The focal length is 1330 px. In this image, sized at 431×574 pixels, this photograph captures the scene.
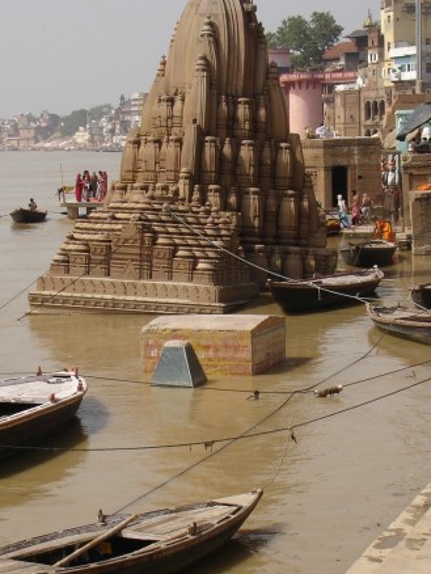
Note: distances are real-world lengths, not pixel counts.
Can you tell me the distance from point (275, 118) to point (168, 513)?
20106mm

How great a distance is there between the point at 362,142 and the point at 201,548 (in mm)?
34496

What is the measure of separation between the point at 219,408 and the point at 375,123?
59640 mm

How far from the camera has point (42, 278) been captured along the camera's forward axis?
29.0 meters

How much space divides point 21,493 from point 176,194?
50.8 feet

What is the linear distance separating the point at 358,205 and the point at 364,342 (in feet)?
67.2

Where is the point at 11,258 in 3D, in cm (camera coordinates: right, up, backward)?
(-671, 92, -4377)

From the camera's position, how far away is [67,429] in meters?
16.8

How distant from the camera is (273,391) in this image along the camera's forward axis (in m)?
19.2

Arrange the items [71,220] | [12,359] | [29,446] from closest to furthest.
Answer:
[29,446]
[12,359]
[71,220]

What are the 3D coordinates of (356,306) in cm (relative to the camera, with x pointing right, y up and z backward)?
(293, -40, -2764)

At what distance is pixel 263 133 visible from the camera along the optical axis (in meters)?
30.4

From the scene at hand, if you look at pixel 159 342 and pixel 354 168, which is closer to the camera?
pixel 159 342

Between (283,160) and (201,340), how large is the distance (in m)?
10.7

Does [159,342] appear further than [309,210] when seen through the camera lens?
No

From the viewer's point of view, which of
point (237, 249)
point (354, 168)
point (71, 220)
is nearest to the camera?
point (237, 249)

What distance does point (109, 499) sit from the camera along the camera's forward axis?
13573 millimetres

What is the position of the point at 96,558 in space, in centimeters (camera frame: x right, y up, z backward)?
(-95, -216, -1046)

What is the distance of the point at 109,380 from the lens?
20.7 metres

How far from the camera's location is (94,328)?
26.5 meters

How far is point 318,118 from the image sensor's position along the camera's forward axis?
3166 inches

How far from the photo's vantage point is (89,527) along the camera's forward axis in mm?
10809

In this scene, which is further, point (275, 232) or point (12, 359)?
point (275, 232)
